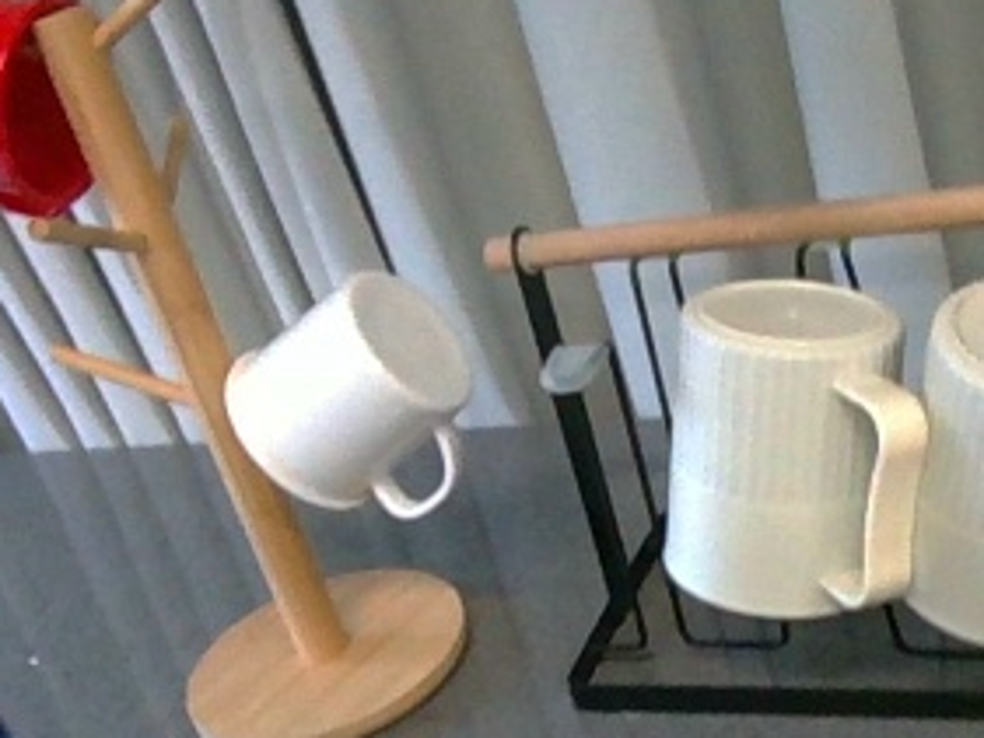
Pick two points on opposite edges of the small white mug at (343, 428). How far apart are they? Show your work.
Real size ≈ 9.2 cm
Opposite edges: (275, 478), (459, 345)
Size in the image = √((459 - 275)² + (478 - 345)²) = 227 px
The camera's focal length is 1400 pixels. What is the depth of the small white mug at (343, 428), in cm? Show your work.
Depth = focal length × real size / size in the image = 1400 × 9.2 / 227 = 56.7 cm
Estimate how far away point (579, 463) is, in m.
0.574
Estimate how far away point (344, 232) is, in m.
0.765
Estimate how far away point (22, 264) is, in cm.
85.7
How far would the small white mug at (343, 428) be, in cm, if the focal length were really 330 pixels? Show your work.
Depth = focal length × real size / size in the image = 330 × 9.2 / 227 = 13.4 cm
